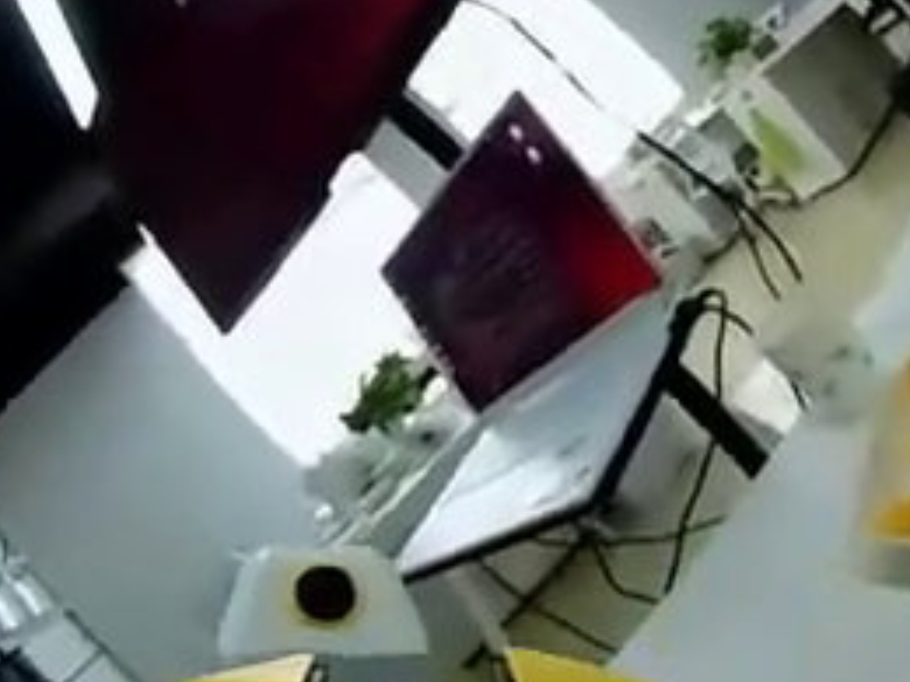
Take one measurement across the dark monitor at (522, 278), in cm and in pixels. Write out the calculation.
True size ≈ 21.8 cm
Edge pixels: (451, 175), (568, 344)
Apparent size = √((568 − 451)² + (344 − 175)²) = 206 px
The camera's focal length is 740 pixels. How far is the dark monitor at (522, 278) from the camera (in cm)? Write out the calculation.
Depth = focal length × true size ÷ apparent size = 740 × 21.8 ÷ 206 = 78.3 cm
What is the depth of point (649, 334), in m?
0.637
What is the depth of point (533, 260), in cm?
74.2
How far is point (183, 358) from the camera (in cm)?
439.6
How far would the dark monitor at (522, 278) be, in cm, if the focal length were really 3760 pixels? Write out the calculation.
Depth = focal length × true size ÷ apparent size = 3760 × 21.8 ÷ 206 = 397.9 cm
